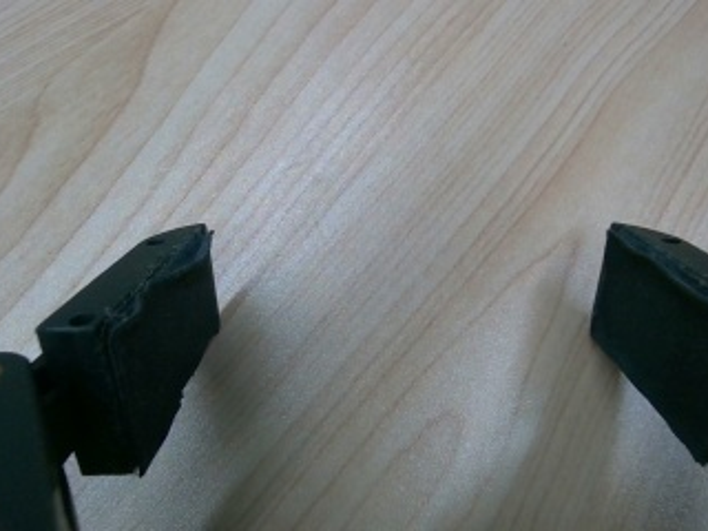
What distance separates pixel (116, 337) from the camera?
about 2.5 inches
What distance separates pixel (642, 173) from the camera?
about 4.5 inches
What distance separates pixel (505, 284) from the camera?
about 4.1 inches
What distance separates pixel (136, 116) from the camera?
about 4.9 inches
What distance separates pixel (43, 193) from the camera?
about 4.6 inches
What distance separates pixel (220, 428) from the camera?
about 3.7 inches
